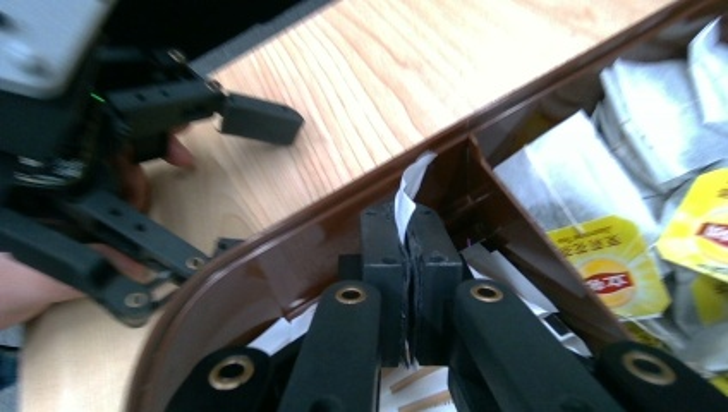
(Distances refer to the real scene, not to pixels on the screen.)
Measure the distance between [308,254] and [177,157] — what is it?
0.394 ft

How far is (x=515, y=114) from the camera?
0.118 meters

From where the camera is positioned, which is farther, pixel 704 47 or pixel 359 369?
pixel 704 47

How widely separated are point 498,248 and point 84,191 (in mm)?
154

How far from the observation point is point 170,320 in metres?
0.110

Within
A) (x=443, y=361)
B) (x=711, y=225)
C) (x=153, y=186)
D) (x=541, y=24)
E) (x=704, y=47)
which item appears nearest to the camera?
(x=443, y=361)

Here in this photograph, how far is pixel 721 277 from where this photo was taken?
0.097m

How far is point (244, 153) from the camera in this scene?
22.0 cm

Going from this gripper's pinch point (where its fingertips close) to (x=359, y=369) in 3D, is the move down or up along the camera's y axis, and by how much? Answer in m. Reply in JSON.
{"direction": "down", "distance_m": 0.016}

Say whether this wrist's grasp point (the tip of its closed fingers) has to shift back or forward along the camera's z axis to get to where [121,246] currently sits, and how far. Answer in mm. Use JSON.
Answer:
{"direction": "forward", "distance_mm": 22}

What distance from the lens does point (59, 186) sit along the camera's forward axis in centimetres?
12.4

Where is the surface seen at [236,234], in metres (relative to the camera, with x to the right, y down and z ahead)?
(-0.067, 0.015, 0.196)

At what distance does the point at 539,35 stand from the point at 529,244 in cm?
14.5

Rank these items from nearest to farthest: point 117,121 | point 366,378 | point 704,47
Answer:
point 366,378 → point 704,47 → point 117,121

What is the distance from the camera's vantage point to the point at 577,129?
118 millimetres

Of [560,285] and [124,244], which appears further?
[124,244]

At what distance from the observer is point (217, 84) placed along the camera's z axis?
7.14 inches

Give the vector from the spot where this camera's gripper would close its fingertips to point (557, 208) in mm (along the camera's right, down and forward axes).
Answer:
(54, -6, 7)

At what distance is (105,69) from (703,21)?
0.734 ft

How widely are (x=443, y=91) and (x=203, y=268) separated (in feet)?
0.499

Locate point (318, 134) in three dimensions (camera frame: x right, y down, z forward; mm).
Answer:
(-25, -40, 212)

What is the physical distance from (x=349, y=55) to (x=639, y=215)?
18.3 centimetres

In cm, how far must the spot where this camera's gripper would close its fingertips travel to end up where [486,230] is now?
5.2

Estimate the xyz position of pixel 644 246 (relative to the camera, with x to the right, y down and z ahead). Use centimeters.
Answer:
(8.0, 1.2, 10.5)

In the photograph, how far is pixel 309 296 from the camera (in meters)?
0.144

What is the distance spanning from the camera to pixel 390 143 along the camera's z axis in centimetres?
19.6
